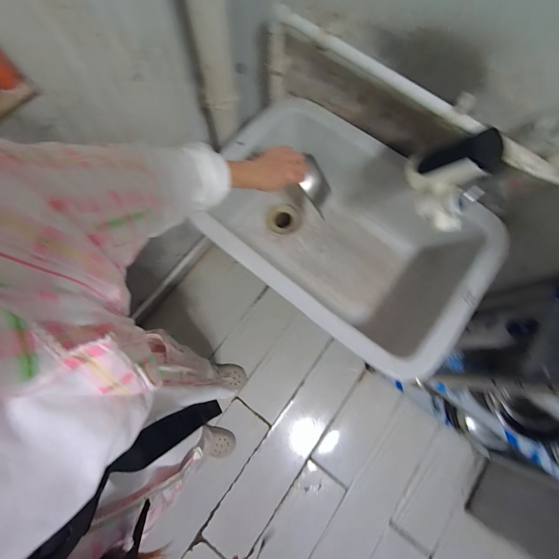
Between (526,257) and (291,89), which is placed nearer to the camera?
(526,257)

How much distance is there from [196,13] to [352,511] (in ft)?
5.514

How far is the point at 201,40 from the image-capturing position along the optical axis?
0.565 metres

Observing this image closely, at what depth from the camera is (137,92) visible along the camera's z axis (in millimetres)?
601

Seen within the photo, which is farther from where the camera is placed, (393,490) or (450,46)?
(393,490)

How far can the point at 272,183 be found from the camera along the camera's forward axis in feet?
1.690

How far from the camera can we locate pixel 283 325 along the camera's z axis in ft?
4.417

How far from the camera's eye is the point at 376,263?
0.738 metres

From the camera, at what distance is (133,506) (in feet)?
0.894

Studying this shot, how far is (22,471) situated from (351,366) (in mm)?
1251

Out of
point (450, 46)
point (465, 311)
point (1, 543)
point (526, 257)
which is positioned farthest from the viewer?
point (526, 257)

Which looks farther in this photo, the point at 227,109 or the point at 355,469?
the point at 355,469

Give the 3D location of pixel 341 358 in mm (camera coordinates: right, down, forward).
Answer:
(278, 354, 1277)

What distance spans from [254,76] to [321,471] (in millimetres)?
1456

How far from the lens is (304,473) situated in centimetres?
121.8

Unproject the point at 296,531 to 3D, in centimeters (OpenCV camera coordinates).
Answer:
(6.9, 98.9, 111.3)

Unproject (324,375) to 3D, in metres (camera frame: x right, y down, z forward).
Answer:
(0.202, 0.434, 1.284)

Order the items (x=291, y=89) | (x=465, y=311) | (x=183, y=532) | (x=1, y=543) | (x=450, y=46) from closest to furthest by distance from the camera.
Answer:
1. (x=1, y=543)
2. (x=450, y=46)
3. (x=465, y=311)
4. (x=291, y=89)
5. (x=183, y=532)

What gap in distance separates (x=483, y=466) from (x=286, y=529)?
82.8 centimetres

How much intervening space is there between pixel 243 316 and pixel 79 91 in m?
1.017

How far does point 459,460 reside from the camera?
1.174m

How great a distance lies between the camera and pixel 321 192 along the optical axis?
634 millimetres

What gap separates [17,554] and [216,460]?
3.839ft
